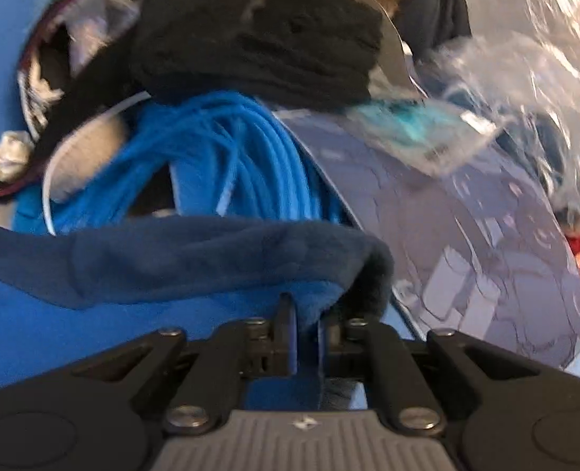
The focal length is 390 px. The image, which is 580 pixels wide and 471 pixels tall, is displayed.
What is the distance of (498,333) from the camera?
0.758 feet

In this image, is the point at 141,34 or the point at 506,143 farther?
the point at 506,143

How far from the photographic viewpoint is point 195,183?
28.9cm

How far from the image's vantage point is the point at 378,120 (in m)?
0.297

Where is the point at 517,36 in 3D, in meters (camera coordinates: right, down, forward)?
(0.313, -0.269, 0.422)

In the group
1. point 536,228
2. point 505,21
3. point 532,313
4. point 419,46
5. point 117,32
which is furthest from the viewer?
point 419,46

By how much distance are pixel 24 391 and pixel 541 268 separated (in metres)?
0.323

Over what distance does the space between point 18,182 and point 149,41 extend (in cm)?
22.1

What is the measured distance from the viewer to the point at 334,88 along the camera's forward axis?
1.013ft

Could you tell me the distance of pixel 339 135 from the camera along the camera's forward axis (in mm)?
268

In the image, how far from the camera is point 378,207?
0.245 m

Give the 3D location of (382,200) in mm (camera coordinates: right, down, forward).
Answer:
(59, -22, 248)

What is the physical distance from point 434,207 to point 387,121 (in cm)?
8.5

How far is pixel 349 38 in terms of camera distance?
34.7 centimetres

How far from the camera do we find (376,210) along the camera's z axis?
243 mm

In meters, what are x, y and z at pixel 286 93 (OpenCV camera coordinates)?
(-0.003, -0.110, 0.292)

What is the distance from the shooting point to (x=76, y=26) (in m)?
0.345

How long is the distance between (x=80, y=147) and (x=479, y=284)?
0.362 meters

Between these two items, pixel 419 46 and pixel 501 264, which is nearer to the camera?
pixel 501 264

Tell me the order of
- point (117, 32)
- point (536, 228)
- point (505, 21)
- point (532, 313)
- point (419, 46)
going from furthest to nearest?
point (419, 46), point (505, 21), point (117, 32), point (536, 228), point (532, 313)

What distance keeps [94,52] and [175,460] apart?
1.330 feet

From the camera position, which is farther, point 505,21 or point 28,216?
point 505,21

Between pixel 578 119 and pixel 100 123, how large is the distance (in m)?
0.528
